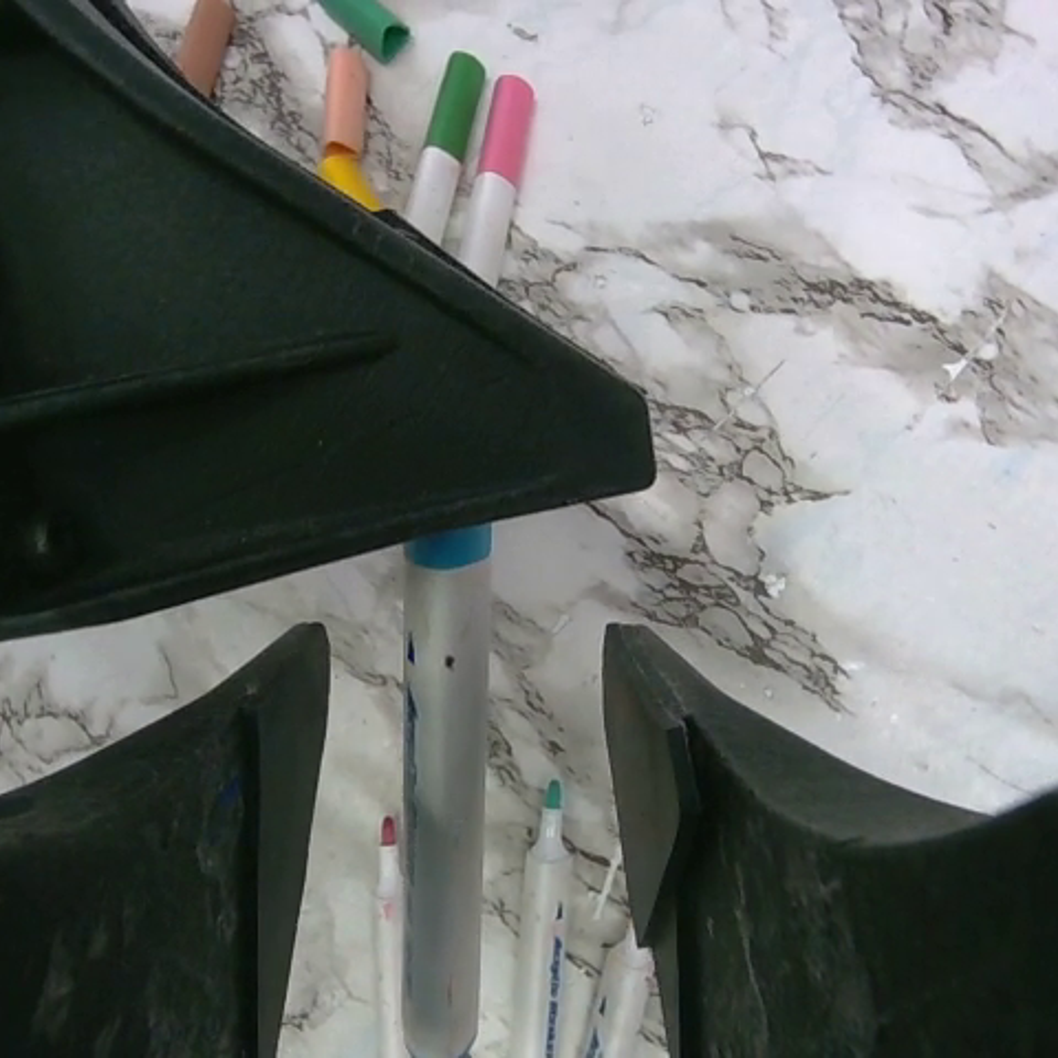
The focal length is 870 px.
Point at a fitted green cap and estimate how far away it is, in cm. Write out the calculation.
Location: (461, 89)
Edges: (444, 151), (470, 55)
Size in pixels = sqrt((470 - 444)^2 + (151 - 55)^2) = 99 px
True size ≈ 3.0 cm
Distance from the camera = focal length * true size / size in pixels = 870 * 3.0 / 99 = 26.4 cm
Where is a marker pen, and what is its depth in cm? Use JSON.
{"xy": [549, 860], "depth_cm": 23.3}
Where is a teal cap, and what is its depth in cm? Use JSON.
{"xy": [382, 45], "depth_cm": 26.0}
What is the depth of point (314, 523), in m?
0.106
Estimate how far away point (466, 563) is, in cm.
12.1
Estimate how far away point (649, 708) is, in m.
0.102
